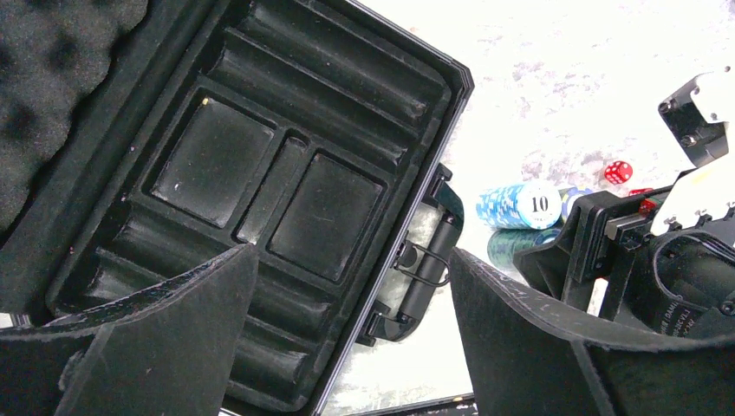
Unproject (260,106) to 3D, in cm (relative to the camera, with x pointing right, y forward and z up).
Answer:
(-8.6, 30.2, 8.4)

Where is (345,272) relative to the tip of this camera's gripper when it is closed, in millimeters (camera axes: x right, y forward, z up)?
(-11, 158, -34)

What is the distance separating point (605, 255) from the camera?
20.9 centimetres

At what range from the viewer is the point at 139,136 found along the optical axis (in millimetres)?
265

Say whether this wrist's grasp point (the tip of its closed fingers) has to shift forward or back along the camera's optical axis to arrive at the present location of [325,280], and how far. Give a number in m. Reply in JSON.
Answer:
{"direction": "forward", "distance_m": 0.152}

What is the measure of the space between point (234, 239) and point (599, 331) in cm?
26.7

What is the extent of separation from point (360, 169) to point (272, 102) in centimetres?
9.2

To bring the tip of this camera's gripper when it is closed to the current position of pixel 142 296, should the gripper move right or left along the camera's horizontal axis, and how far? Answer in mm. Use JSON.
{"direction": "left", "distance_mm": 49}

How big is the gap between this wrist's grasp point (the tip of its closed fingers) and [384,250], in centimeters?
14.3

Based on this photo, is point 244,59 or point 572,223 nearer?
point 572,223

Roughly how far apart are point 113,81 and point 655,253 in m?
0.337

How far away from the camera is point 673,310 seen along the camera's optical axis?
185 millimetres

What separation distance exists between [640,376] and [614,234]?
171mm

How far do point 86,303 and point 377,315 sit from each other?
21.6cm

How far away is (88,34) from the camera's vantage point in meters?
0.235

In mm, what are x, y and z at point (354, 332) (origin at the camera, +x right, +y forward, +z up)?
(-9, 277, -90)

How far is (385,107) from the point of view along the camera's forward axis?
32.8cm

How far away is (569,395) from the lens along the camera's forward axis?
0.062 metres

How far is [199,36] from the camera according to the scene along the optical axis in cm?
27.6

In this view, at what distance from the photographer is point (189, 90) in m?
0.287

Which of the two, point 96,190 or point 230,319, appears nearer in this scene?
point 230,319

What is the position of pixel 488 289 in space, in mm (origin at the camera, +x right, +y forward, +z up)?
(33, 102, -22)

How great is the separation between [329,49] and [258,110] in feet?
0.269

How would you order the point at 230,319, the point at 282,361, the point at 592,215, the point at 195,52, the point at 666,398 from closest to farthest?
the point at 666,398
the point at 230,319
the point at 592,215
the point at 195,52
the point at 282,361

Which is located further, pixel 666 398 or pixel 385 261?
pixel 385 261

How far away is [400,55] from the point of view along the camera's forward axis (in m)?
0.310

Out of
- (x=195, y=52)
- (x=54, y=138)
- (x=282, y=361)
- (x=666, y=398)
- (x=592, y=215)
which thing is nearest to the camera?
(x=666, y=398)
